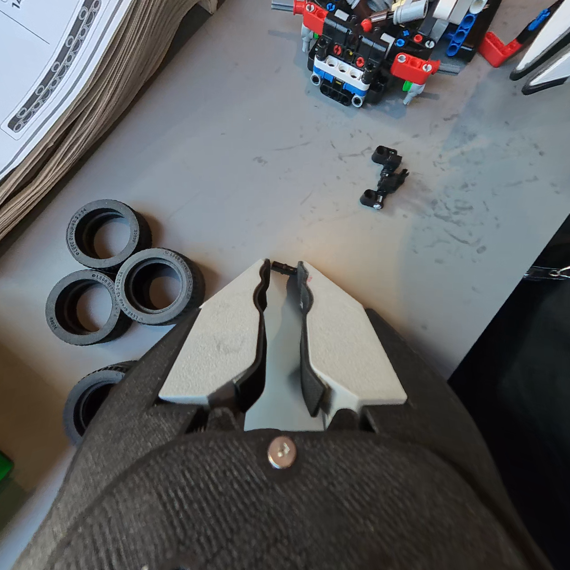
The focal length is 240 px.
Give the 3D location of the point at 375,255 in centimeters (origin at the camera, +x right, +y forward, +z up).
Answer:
(6.0, 15.8, 2.0)

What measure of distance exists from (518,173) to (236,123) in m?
0.20

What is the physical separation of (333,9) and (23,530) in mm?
350

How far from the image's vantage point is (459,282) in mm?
158

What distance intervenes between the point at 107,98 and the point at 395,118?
189 mm

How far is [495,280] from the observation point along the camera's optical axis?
0.16m

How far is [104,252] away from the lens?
5.94 inches

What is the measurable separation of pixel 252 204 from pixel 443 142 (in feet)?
0.47

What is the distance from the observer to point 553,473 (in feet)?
0.46

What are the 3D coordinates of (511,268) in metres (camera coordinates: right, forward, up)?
(0.152, 0.160, 0.011)

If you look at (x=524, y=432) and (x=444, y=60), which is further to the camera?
(x=444, y=60)

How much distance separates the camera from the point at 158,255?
0.13 m

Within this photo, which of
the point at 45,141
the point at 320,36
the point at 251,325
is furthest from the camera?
the point at 320,36

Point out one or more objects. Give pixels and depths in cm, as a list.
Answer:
- small black pin (282, 267): 14.9 cm
- grey tabletop (215, 172): 16.1 cm
- tires (123, 271): 12.9 cm

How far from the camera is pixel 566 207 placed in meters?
0.17

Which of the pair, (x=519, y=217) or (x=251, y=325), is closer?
(x=251, y=325)

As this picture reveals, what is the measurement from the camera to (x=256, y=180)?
0.529 ft

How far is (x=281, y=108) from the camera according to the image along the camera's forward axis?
0.550 ft
